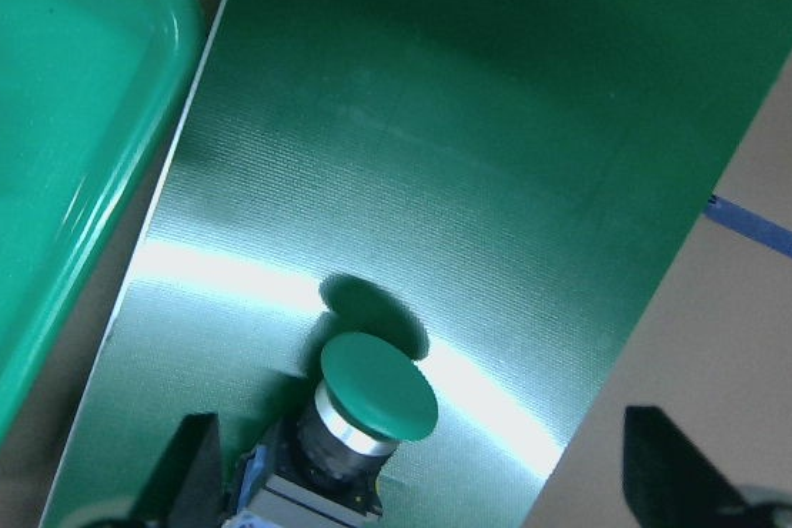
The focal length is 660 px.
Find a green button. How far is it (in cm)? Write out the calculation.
Pixel: (373, 378)
Opposite edges: (337, 337), (418, 438)
Span in pixels = sqrt((418 - 337)^2 + (438 - 337)^2) = 129 px
True span ≈ 3.6 cm
Distance from the camera = focal length * true span / span in pixels = 660 * 3.6 / 129 = 18.4 cm
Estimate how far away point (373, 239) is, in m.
0.19
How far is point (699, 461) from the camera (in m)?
0.12
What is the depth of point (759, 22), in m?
0.18
